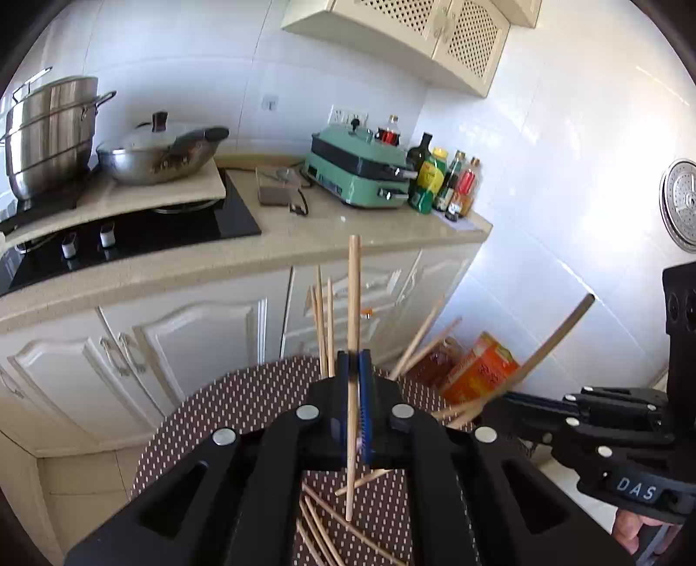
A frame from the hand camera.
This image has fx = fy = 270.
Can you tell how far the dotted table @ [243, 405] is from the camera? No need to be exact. Maybe 336 mm.
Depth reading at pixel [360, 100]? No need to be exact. Roughly 870 mm.
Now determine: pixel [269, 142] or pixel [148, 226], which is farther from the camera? Pixel [269, 142] is farther.
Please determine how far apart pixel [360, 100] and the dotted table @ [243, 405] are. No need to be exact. Roughly 1077 mm.
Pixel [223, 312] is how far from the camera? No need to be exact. The depth is 502 mm.
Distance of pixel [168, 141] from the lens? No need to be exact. Somewhere near 359 mm.
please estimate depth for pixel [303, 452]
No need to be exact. The camera is 68 mm from pixel [303, 452].
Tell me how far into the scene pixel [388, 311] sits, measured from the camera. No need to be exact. Its depth is about 897 mm.
